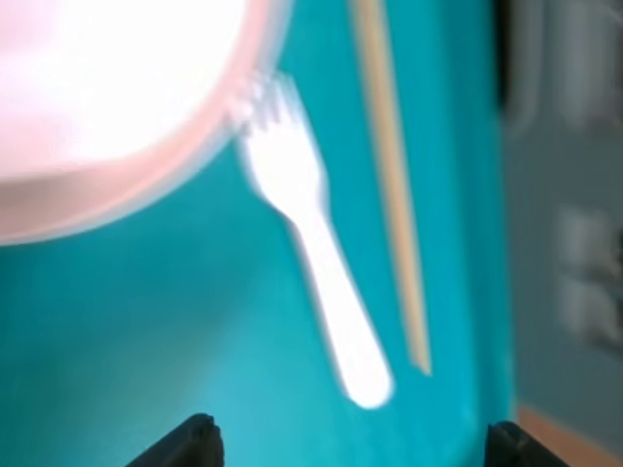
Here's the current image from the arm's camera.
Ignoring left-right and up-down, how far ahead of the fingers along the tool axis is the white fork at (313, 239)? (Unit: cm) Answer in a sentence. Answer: The forward distance from the fingertips along the gripper's pointing direction to the white fork at (313, 239) is 12.8 centimeters.
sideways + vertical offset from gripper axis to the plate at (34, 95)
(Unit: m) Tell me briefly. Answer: Move the gripper 0.099 meters left and 0.046 meters up.
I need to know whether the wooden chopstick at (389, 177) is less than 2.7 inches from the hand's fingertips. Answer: No.
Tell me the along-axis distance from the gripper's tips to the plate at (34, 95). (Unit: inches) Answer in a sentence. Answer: The axial distance from the jaws to the plate at (34, 95) is 3.8 inches.
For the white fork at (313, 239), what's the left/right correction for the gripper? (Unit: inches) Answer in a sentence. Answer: Compared with the fingertips, the white fork at (313, 239) sits off to the side by 0.6 inches left.
